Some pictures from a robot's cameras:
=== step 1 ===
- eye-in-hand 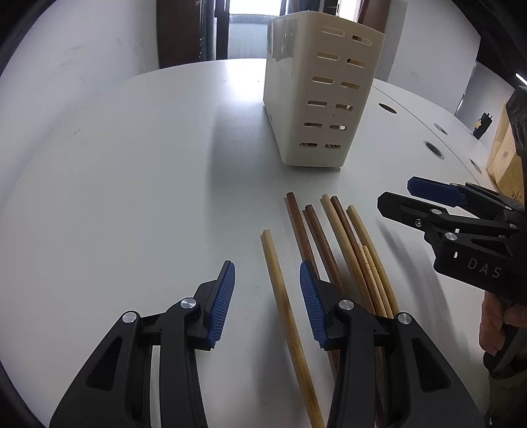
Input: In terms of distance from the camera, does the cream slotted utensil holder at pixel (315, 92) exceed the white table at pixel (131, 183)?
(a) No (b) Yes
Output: (a)
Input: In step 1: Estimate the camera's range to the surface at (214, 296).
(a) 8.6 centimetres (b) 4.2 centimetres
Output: (a)
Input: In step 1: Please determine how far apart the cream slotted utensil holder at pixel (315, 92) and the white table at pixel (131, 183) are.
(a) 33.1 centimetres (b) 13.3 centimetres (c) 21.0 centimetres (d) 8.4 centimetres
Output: (c)
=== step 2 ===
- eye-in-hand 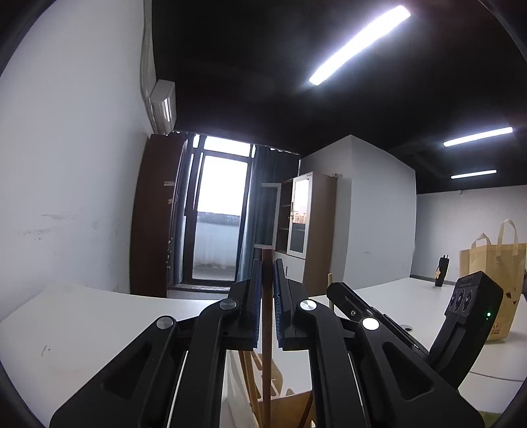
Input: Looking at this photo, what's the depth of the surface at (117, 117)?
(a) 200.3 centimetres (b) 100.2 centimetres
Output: (b)
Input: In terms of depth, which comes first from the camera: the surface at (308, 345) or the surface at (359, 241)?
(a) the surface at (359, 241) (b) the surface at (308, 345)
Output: (b)
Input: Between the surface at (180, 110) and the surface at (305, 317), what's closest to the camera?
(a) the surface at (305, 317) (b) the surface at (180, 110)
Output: (a)
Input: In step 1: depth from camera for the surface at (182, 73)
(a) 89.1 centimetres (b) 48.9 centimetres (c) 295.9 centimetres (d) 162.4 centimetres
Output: (b)
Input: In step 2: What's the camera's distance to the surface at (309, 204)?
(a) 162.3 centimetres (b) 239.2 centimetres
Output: (b)
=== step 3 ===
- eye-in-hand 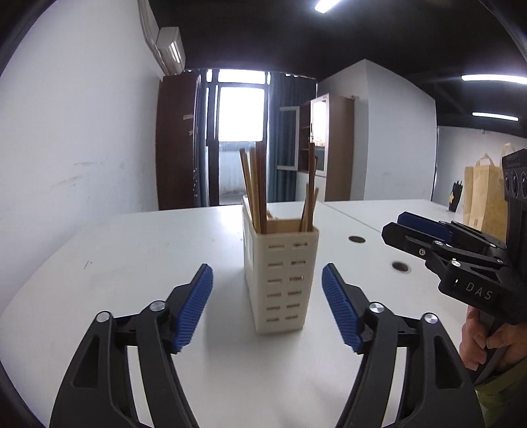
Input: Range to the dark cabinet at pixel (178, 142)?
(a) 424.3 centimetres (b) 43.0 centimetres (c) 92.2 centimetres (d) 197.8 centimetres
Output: (d)
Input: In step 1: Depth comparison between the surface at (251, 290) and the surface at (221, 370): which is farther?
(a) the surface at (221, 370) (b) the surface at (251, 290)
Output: (b)
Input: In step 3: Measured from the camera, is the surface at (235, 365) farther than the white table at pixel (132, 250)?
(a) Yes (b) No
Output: (b)
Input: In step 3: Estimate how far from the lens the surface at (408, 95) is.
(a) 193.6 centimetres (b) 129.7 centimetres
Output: (a)
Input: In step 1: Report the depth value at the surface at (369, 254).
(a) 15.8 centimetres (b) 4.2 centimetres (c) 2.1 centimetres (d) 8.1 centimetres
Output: (a)
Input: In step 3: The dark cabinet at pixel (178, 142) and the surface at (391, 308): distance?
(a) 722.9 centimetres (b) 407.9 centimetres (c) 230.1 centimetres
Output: (c)
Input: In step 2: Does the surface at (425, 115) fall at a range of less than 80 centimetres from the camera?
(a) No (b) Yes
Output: (a)
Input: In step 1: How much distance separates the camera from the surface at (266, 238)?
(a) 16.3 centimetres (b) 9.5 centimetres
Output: (a)
